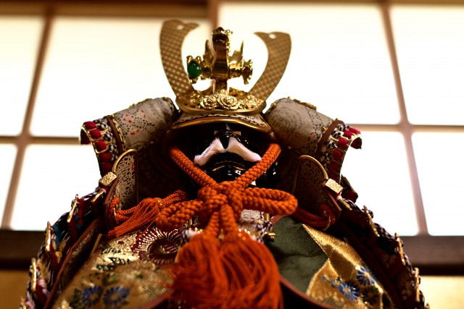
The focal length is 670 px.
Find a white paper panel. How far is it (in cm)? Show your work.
Pixel: (102, 69)
Edges: (35, 104), (204, 20)
Span in the image = sqrt((204 - 35)^2 + (104 - 20)^2) = 189 px
True span ≈ 28.7 cm
Distance = focal length * true span / span in the image = 670 * 28.7 / 189 = 101.7 cm
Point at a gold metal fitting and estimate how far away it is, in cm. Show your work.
Pixel: (220, 78)
Edges: (216, 29), (222, 112)
Span in the image = sqrt((222 - 216)^2 + (112 - 29)^2) = 83 px
True span ≈ 9.4 cm
Distance = focal length * true span / span in the image = 670 * 9.4 / 83 = 75.9 cm
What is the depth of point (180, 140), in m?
0.758
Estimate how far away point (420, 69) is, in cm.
101.1
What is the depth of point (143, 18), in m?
1.097
